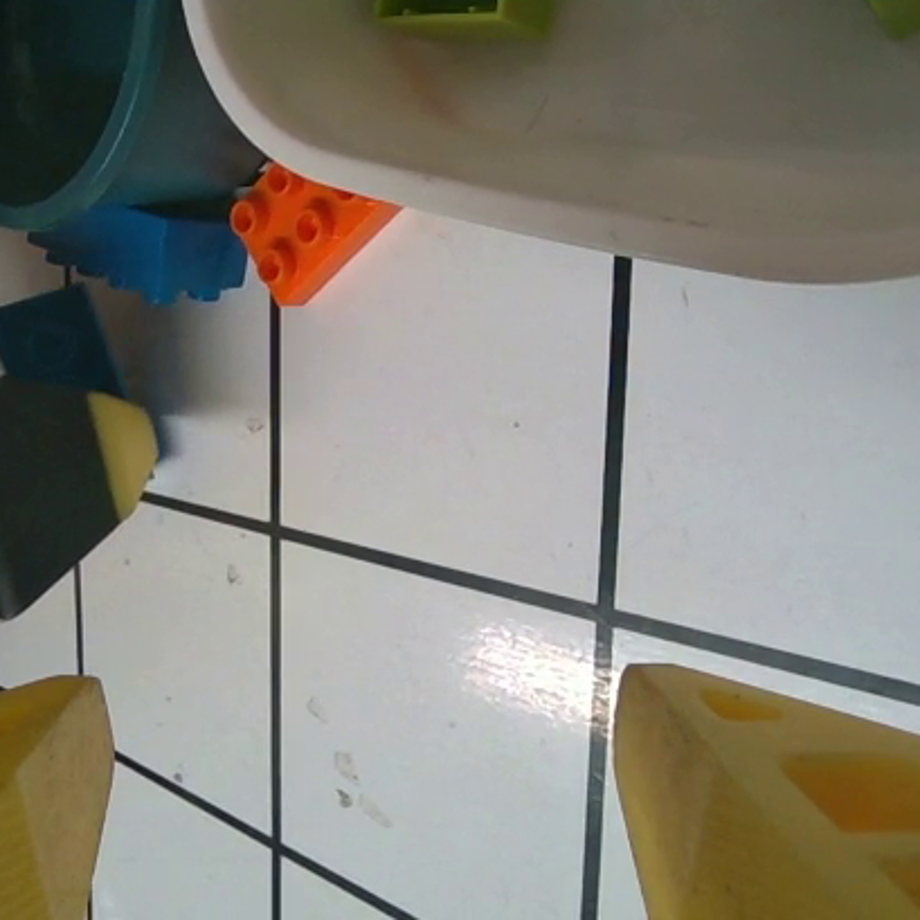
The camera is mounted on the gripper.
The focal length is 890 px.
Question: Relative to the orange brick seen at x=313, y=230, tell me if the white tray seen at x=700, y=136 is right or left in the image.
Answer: right

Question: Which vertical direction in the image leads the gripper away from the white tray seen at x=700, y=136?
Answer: down

